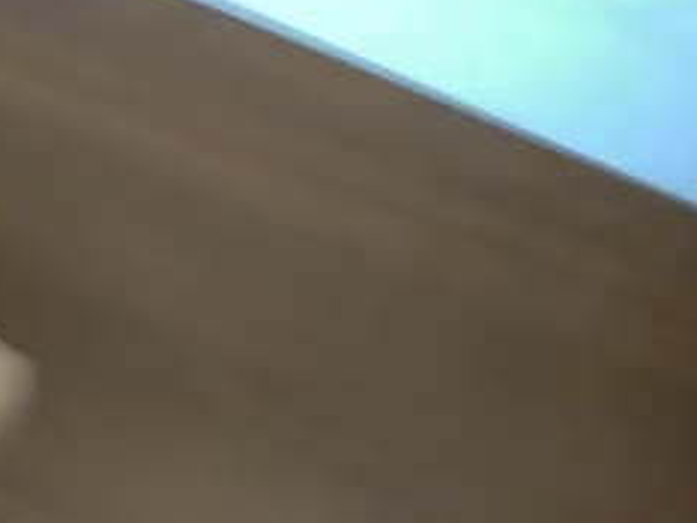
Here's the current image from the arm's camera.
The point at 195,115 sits 26.5 in from the camera.
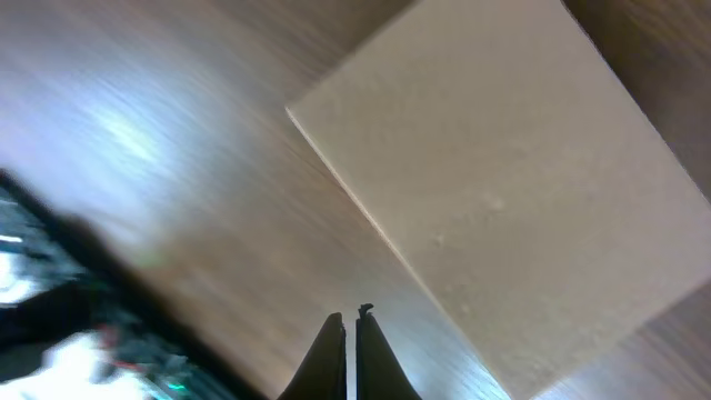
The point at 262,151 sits 13.4 in from the camera.
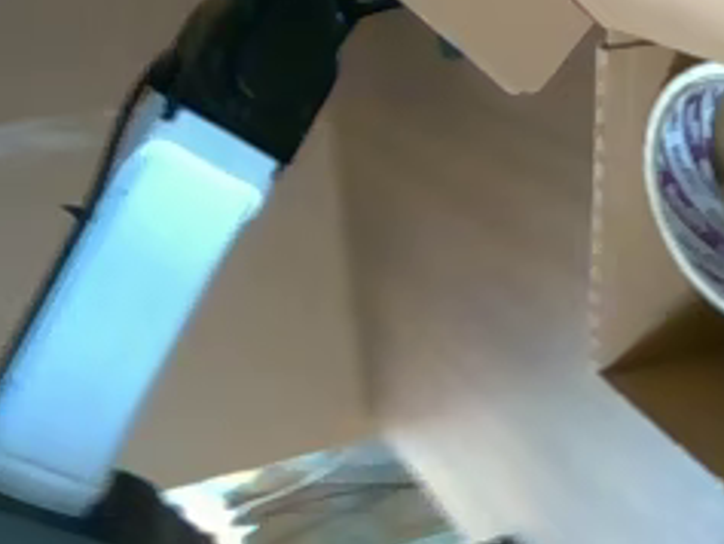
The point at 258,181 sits 16.8 in from the camera.
